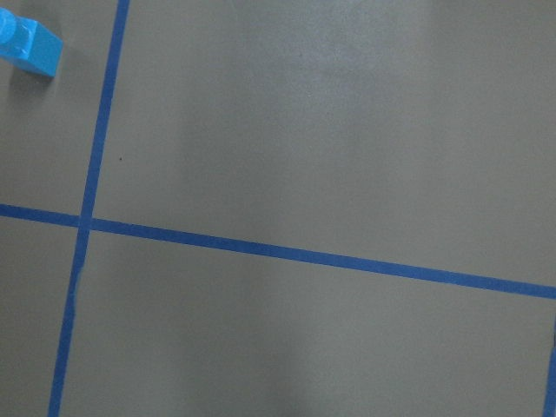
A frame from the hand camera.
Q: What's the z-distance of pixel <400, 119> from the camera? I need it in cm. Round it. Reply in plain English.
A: Looking through the camera, pixel <400, 119> is about 33 centimetres away.
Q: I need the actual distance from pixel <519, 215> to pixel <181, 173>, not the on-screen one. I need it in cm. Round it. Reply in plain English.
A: Straight-line distance, pixel <519, 215> to pixel <181, 173>: 28 centimetres.
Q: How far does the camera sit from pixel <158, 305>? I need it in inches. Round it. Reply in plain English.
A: The camera is separated from pixel <158, 305> by 13 inches.
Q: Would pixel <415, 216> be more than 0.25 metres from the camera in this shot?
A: yep
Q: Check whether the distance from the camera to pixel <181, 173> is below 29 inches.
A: yep
